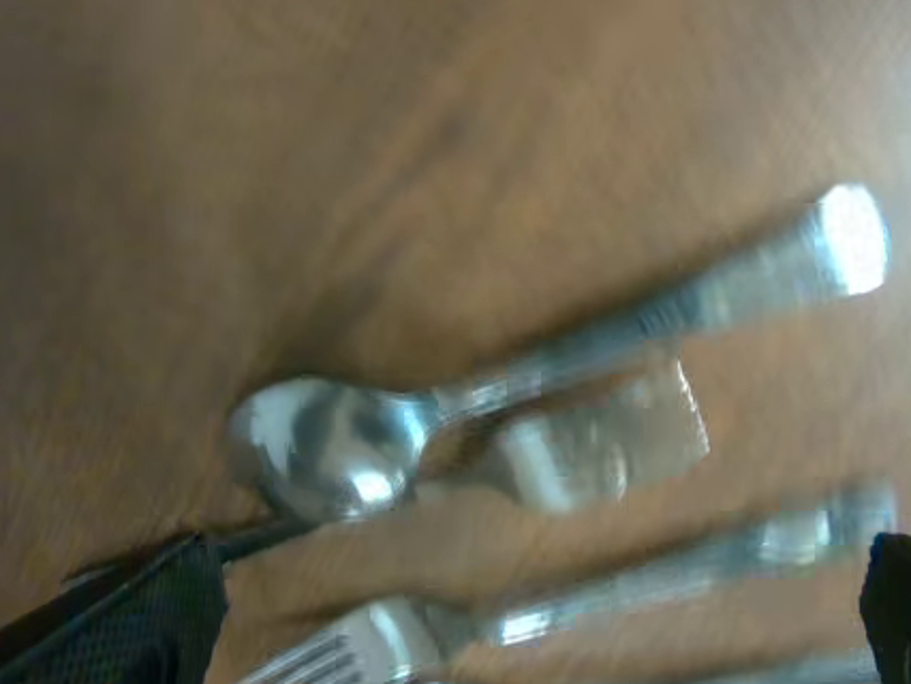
After the wrist spins the camera half a turn around its viewing axis, where would the fork at <563, 612> be relative to the spoon at <319, 445>: left or right?
A. left B. right
=> A
In the image, which direction should the fork at <563, 612> be nudged to increase its distance from the spoon at <319, 445>, right or left?
A. left B. right
=> B
